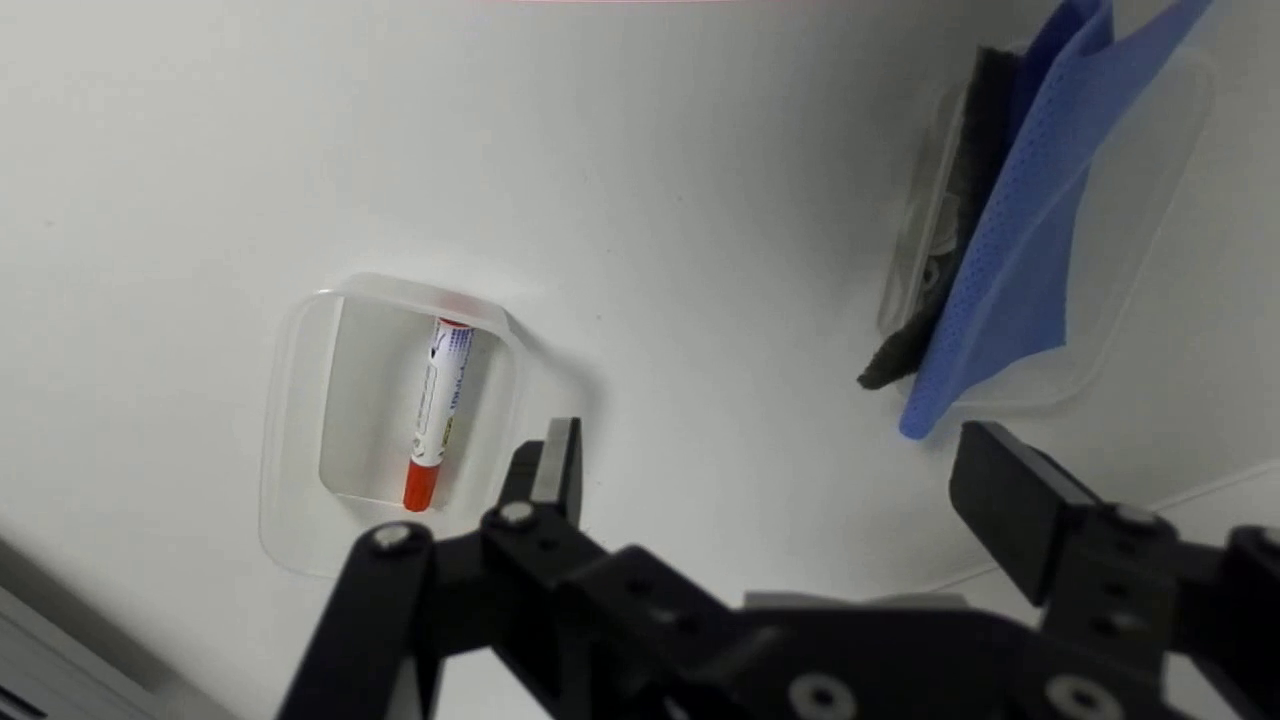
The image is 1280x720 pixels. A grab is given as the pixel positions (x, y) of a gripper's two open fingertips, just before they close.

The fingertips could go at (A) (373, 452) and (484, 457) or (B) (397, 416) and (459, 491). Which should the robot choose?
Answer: A

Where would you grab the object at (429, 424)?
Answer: [[392, 445], [466, 455]]

